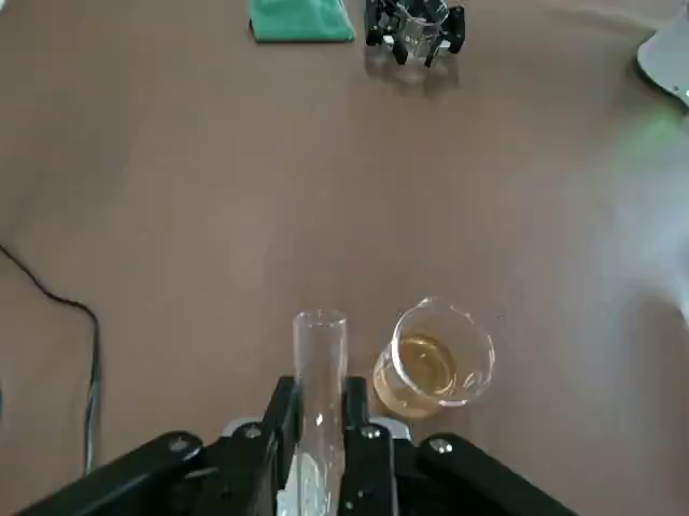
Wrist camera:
<question>When you look at this photo, can you tell me which of the two, the spot at pixel x=406, y=458 or the spot at pixel x=65, y=427, is positioned farther away from the camera that took it?
(A) the spot at pixel x=406, y=458 (B) the spot at pixel x=65, y=427</question>
<answer>B</answer>
<question>Is it the spot at pixel x=290, y=26 or the spot at pixel x=572, y=474 that's closer to the camera?
(A) the spot at pixel x=290, y=26 (B) the spot at pixel x=572, y=474</question>
<answer>B</answer>
<question>How far does the spot at pixel x=235, y=72 sit from the spot at pixel x=65, y=427?
(A) 87 centimetres (B) 170 centimetres (C) 334 centimetres (D) 44 centimetres</question>
<answer>D</answer>
<question>What distance separates the spot at pixel x=235, y=72 from the camera?
(A) 178 centimetres (B) 54 centimetres (C) 98 centimetres (D) 321 centimetres</question>
<answer>B</answer>
<question>camera to the spot at pixel x=380, y=286 distance pls
(A) 75 centimetres (B) 43 centimetres (C) 132 centimetres</question>
<answer>B</answer>
<question>I'd like the distance from the camera to the spot at pixel x=220, y=324.
(A) 39 centimetres (B) 18 centimetres (C) 84 centimetres (D) 184 centimetres</question>
<answer>A</answer>
